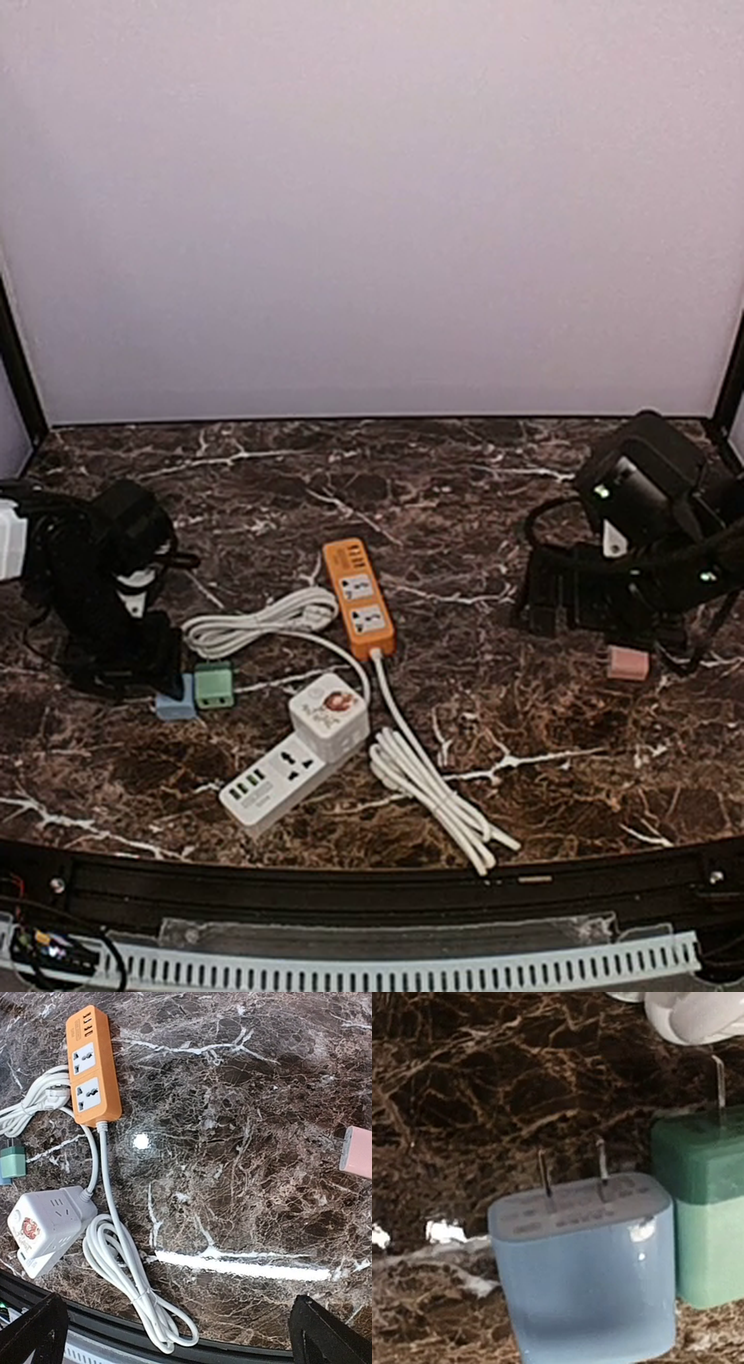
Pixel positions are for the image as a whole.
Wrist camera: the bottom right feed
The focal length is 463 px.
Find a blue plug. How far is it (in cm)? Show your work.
Pixel: (585, 1274)
Edges: (498, 1279), (674, 1235)
Span in the image = √((674 − 498)² + (1279 − 1235)²) = 181 px
Real span ≈ 4.0 cm
Depth = focal length × real span ÷ span in the image = 463 × 4.0 ÷ 181 = 10.2 cm
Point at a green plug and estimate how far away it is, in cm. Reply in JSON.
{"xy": [743, 1207], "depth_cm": 9.8}
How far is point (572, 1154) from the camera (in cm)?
11.7
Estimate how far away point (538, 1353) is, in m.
0.11
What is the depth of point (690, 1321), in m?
0.14
